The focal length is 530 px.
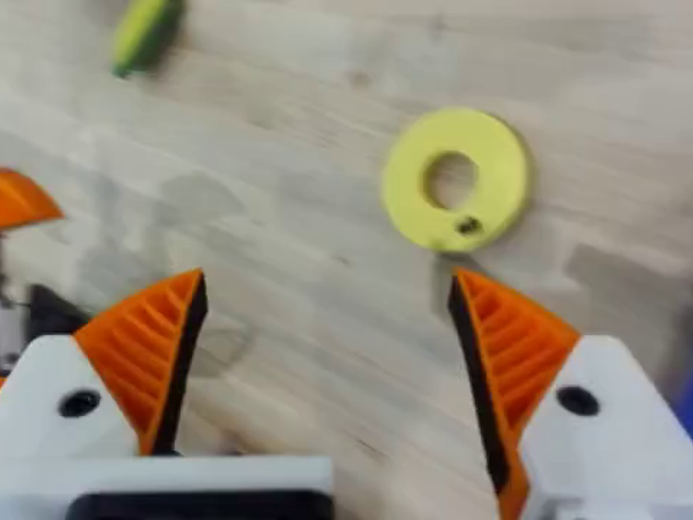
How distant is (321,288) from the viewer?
401 millimetres

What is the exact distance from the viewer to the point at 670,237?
0.290m

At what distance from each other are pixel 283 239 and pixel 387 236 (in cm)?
8.9

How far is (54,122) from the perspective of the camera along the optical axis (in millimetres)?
553

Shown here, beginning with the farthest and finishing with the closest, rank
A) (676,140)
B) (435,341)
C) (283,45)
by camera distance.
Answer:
(283,45) > (435,341) > (676,140)

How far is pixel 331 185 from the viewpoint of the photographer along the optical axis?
38.9 centimetres

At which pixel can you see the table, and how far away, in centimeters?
(277,130), 40.8 centimeters

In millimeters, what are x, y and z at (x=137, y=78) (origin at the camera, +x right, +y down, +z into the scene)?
(-196, -171, 484)

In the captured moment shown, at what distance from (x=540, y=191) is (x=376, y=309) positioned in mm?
135

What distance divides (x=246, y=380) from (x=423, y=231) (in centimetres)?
20.9

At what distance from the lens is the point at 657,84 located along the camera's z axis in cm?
28.5

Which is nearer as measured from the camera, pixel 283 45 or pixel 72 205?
pixel 283 45

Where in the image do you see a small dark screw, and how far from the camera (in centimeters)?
(467, 226), 32.2 centimeters

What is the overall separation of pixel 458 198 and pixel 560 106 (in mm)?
78

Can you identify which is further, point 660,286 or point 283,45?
point 283,45

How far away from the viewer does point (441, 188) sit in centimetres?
34.6

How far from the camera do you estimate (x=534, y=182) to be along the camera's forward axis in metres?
0.320

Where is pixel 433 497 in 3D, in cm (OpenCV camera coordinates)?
(6.0, 16.5, 37.3)

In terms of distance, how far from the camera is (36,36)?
1.829 ft
